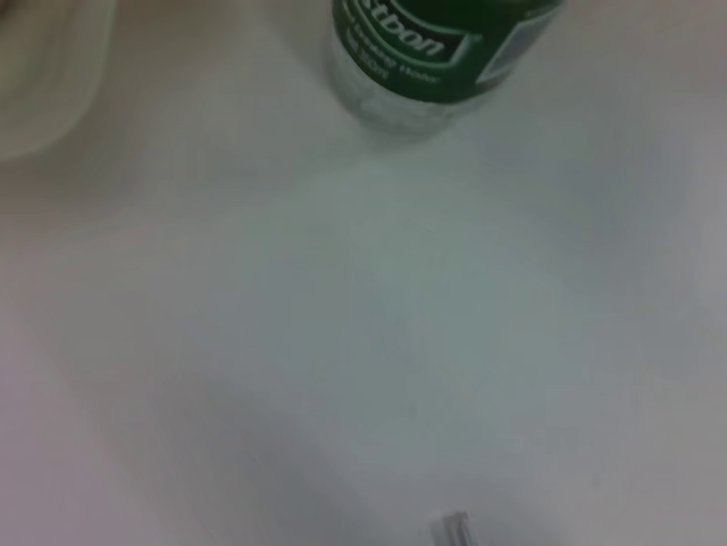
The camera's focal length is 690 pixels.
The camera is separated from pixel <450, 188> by 22.6 cm.
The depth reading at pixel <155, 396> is 20.2 cm.
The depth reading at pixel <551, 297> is 22.4 cm.
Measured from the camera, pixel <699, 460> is 22.3 cm away.
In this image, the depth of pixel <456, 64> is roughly 17.5 cm.
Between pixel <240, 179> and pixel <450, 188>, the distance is 6.8 cm.
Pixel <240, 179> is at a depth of 21.6 cm.
